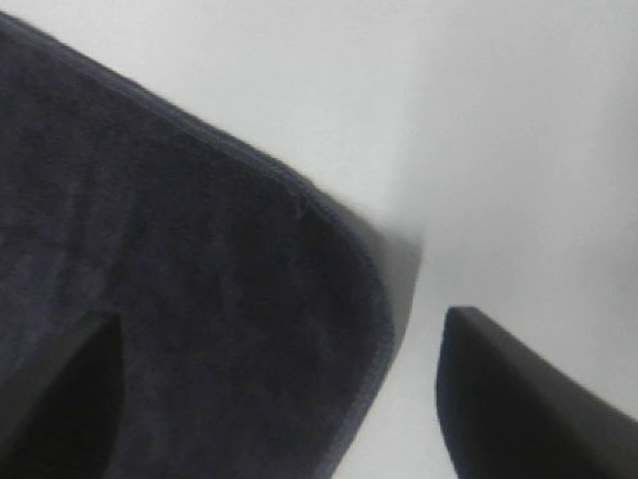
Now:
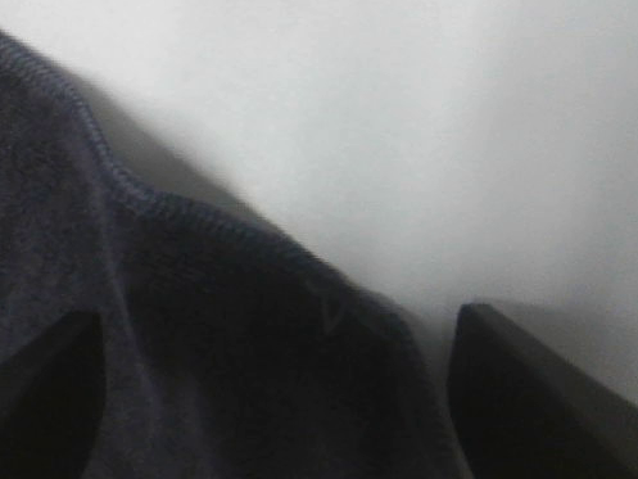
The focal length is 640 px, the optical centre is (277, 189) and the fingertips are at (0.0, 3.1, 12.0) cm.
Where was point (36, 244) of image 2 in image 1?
[106, 176]
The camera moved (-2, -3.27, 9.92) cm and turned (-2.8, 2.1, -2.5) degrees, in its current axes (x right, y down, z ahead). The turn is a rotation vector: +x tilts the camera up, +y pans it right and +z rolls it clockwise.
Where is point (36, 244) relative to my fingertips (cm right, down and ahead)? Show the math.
In image 1: (106, 176)
Lens distortion: small
Corrected for the turn = (106, 176) rotated by (2.8, -2.1, 2.5) degrees = (82, 136)
Disparity in y = 136 - 244 = -108 px
Pixels from centre = 136 - 189 = -53 px
Depth = (focal length × move down - pixels from centre × move ahead) / disparity = (640 × (-3.27) - (-53) × 9.92) / (-108) = (-2092.8 - (-525.76)) / (-108) = -1567.04 / (-108) = 14.5 cm
Right of the camera = (x - centre x) × depth / focal length = (36 - 277) × 14.5 / 640 = -5.5 cm
Down from the camera = (y - centre y) × depth / focal length = (244 - 189) × 14.5 / 640 = 1.2 cm
From the fingertips = (right, down, depth) - fingertips = (-5.5, 1.2, 14.5) - (0.0, 3.1, 12.0) = (-5.5, -1.9, 2.5) cm
Between the fingers? no
